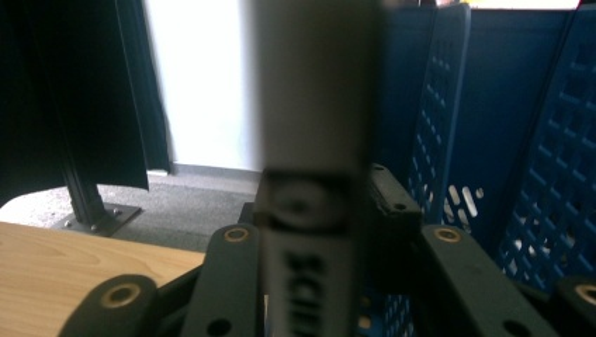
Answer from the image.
Using depth, how far is the point at column 222, row 129 from the point at column 118, row 96? Give it in metres. Return JSON. Answer: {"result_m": 0.62}
Using depth, how far is the point at column 553, row 184 from the point at column 224, row 132? Give it in metres. Return JSON. Answer: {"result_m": 1.71}
Using depth, how far is the point at column 44, row 301 from the point at column 94, row 28? Give it in metres. Return JSON. Answer: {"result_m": 1.16}
The point at column 222, row 129 — depth? Give it in metres. Return JSON. Answer: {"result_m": 1.78}
